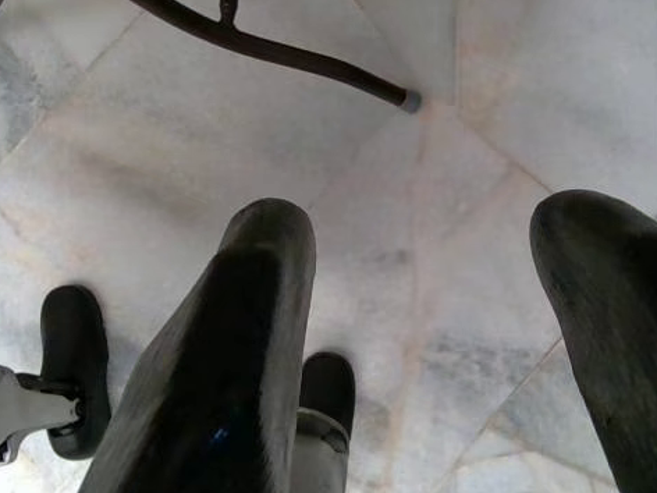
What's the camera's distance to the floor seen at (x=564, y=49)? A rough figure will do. 65 centimetres
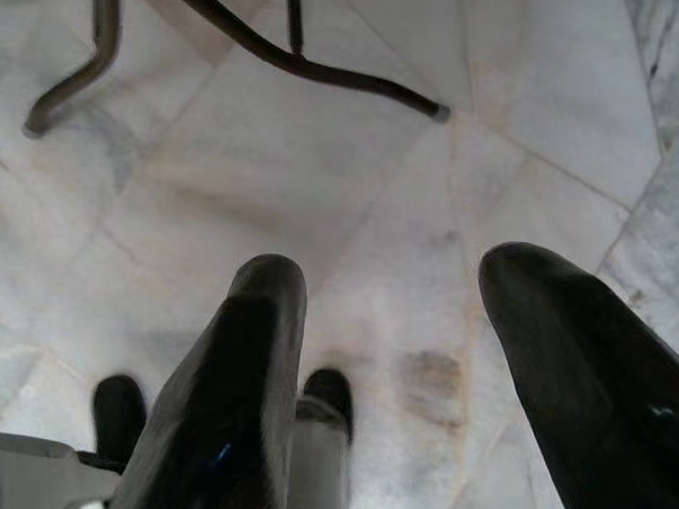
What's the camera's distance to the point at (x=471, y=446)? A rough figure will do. 61 centimetres
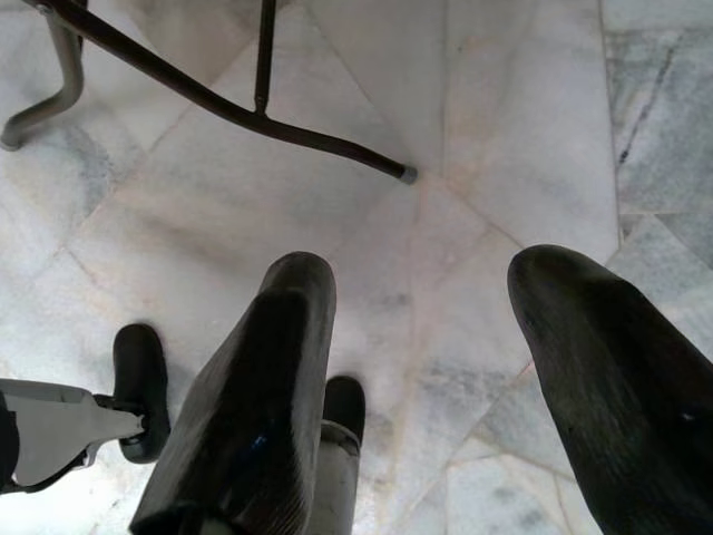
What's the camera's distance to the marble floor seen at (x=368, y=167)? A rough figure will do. 67 centimetres
